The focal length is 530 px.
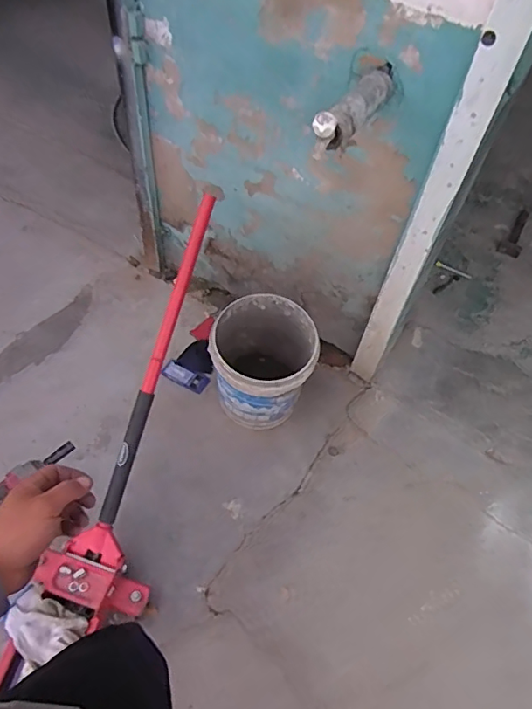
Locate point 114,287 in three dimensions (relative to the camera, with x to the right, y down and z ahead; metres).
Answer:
(-0.575, -0.254, 1.996)

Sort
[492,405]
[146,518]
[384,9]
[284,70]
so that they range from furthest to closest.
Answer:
1. [492,405]
2. [146,518]
3. [284,70]
4. [384,9]

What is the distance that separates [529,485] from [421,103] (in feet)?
3.838

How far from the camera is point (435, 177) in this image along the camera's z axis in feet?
3.865

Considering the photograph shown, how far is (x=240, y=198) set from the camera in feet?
5.218

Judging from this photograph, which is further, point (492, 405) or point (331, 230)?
point (492, 405)

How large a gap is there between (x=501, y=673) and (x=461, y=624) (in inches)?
5.51

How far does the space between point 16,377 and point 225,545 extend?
0.884 m

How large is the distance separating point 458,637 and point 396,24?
147.5 centimetres

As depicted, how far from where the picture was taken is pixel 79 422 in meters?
1.681

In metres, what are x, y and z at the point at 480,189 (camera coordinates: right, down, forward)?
(0.999, -0.772, 2.464)

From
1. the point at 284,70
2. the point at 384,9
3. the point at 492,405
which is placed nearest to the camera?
the point at 384,9

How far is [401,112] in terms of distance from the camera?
1177 millimetres

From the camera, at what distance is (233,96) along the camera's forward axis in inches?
54.21

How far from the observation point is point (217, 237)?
69.55 inches

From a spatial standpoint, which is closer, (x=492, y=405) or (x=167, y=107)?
(x=167, y=107)

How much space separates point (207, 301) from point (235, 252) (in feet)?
0.877

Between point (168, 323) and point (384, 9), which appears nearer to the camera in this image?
point (384, 9)

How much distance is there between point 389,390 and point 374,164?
0.760 m

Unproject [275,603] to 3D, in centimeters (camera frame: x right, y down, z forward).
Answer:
(2.6, 68.1, 142.9)

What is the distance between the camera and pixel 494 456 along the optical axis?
1.668 m

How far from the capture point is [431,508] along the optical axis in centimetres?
159.1

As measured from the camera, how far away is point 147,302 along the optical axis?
193.8cm
